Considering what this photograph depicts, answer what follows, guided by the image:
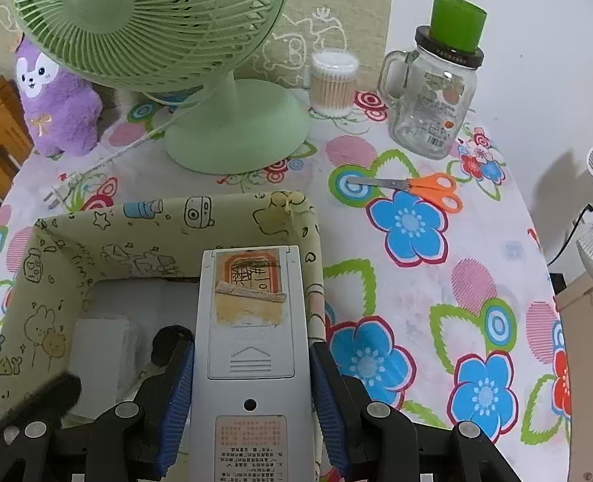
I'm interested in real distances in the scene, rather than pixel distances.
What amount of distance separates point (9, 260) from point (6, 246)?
29 mm

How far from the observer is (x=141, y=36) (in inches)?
5.86

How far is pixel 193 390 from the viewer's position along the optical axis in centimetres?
9.8

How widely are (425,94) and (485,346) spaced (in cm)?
24.2

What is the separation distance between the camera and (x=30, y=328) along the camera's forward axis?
14.6 centimetres

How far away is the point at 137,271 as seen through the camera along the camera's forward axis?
0.215 metres

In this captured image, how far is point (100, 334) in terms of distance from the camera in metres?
0.186

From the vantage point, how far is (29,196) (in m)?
0.313

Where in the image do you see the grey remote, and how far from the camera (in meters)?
[251,375], 0.103 meters

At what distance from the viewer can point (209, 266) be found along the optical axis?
0.132 metres

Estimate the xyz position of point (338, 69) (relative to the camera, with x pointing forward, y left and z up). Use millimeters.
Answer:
(314, -53, 193)

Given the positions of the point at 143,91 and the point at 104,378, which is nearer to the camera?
the point at 104,378

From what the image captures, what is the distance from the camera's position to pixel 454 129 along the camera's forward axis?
29.2 cm

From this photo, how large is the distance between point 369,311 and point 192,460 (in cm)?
18.6

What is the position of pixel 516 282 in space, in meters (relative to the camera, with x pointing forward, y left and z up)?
(0.259, -0.226, -0.034)

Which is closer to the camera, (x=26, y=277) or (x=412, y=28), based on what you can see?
(x=26, y=277)

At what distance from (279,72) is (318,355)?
1.314ft

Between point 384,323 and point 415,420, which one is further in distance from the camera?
point 384,323
